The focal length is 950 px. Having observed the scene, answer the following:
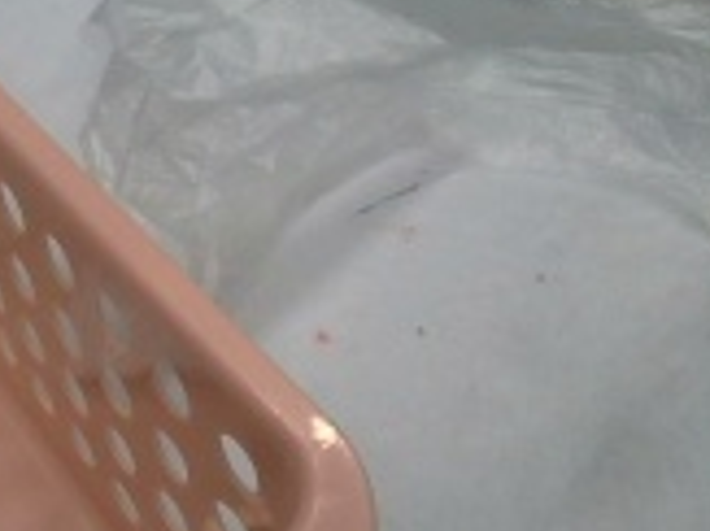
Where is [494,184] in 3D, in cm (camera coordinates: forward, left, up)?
(26.6, -3.8, 2.2)

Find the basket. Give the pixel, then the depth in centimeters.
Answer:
(98, 332), 14.0 centimeters

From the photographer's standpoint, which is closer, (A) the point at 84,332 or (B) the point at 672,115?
(A) the point at 84,332

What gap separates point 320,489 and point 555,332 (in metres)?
0.14

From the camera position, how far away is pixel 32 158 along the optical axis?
135mm

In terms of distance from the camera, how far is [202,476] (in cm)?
13.0

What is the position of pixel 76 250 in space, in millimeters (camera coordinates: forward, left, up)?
(133, 40, 2)

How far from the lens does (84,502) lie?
0.18 meters

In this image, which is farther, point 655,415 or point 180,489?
point 655,415

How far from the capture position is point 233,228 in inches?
9.69

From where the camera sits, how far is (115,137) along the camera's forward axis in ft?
0.88

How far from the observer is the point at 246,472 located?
0.12 m

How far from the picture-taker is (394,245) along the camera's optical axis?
0.25m

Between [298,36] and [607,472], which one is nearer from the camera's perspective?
[607,472]

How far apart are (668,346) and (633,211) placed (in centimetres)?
4.8

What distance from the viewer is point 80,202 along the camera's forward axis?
129 millimetres

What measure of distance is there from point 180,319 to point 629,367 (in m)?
0.14

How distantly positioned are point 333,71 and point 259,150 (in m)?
0.04
